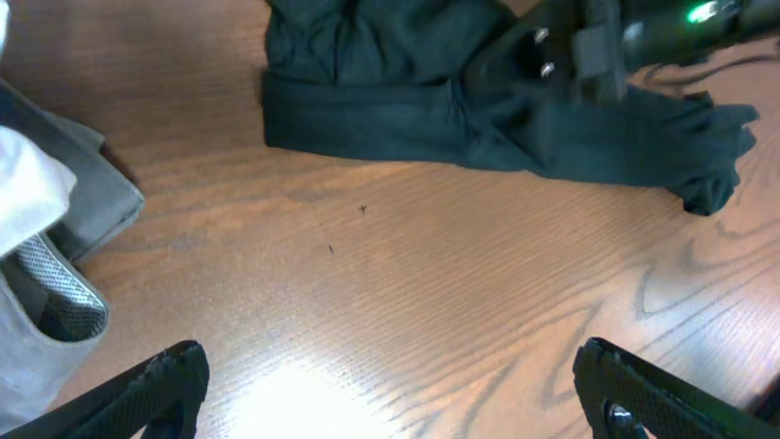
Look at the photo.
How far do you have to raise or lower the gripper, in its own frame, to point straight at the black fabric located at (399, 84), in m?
0.030 up
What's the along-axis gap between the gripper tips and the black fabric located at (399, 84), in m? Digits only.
0.264
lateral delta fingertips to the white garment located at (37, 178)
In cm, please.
13.7 left
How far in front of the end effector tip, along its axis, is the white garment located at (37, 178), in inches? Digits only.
2.8
